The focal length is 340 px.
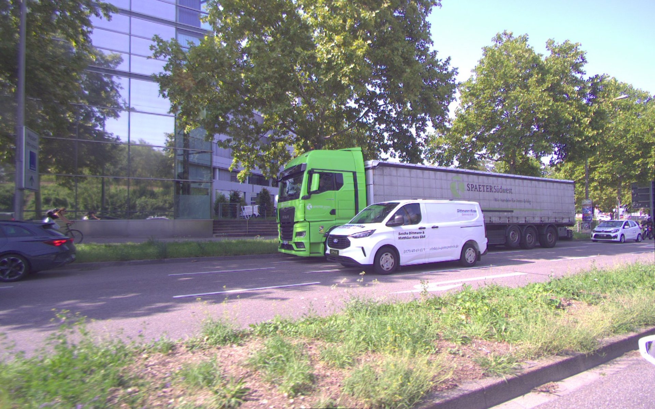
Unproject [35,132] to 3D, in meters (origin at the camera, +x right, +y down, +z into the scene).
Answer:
(-10.08, -2.45, 11.51)

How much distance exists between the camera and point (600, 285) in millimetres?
5422

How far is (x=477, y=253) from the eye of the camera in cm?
1024

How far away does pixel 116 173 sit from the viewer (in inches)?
788

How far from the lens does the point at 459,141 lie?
2378 cm

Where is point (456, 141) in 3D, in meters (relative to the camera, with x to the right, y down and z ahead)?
(8.80, -4.37, 23.25)

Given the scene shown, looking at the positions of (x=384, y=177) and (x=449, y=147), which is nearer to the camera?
(x=384, y=177)

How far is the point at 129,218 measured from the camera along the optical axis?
20.3m

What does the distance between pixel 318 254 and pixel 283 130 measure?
6.72 meters

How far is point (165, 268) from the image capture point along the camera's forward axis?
9.55 m

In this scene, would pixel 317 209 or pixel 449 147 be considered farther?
pixel 449 147

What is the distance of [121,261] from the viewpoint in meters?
10.8

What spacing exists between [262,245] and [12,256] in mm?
7583

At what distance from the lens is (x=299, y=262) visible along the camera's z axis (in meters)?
10.6

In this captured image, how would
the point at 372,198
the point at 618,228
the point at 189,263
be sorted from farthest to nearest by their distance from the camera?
the point at 618,228 → the point at 372,198 → the point at 189,263

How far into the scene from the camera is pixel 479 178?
15.0 metres

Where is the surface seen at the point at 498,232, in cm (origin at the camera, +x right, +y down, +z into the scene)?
(781, 112, 1553)

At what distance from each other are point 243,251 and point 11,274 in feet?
21.2

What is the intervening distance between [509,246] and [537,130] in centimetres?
857

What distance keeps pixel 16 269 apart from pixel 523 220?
18996mm

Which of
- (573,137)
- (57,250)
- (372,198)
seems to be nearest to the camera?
(57,250)

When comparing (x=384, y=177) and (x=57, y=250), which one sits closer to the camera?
(x=57, y=250)

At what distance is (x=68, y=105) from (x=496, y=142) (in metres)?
23.9
